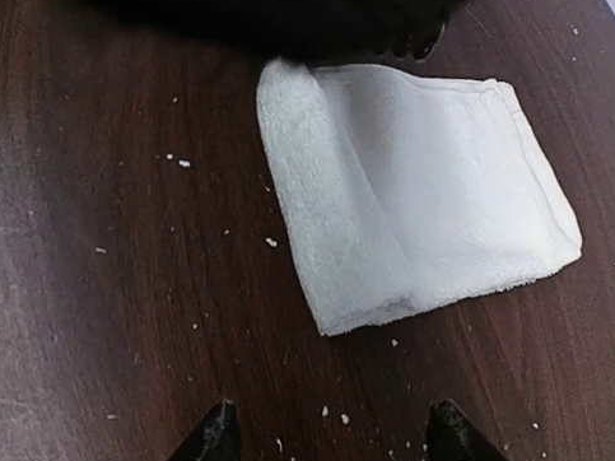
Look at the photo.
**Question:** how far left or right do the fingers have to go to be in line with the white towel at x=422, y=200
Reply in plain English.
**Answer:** The left-right offset of the white towel at x=422, y=200 with respect to the end effector is 44 mm right.

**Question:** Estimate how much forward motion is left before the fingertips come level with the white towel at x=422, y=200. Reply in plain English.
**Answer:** To be level with the white towel at x=422, y=200, the gripper must still advance 129 mm.

